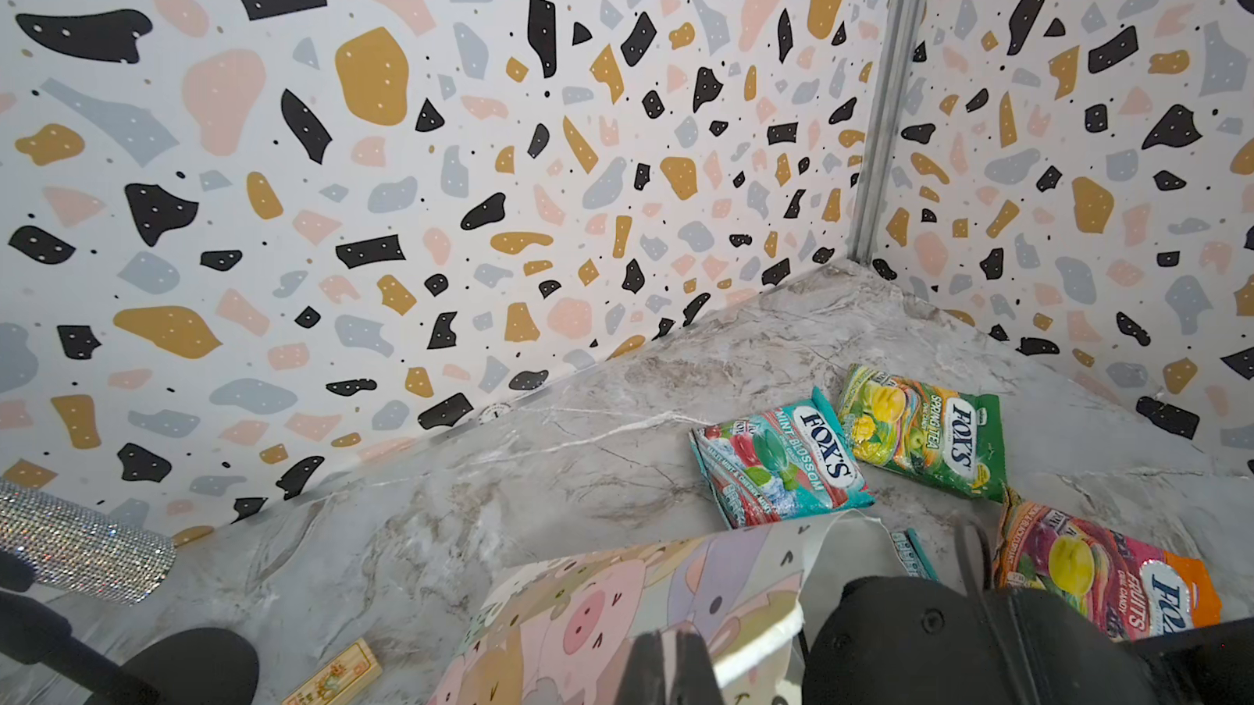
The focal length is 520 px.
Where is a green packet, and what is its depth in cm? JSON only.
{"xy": [928, 431], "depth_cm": 52.0}
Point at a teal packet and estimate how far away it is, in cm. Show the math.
Location: (777, 464)
Edge pixels: (712, 490), (848, 445)
Size in the image = sqrt((848 - 712)^2 + (490 - 445)^2) = 143 px
Physical size ≈ 14.3 cm
Depth = focal length * physical size / size in the image = 520 * 14.3 / 143 = 52.0 cm
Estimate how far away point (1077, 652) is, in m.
0.113
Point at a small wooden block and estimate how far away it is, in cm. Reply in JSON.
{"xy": [350, 671], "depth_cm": 38.9}
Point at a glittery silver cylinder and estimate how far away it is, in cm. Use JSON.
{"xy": [101, 557], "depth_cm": 28.9}
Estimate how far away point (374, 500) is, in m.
0.521
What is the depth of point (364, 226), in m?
0.468
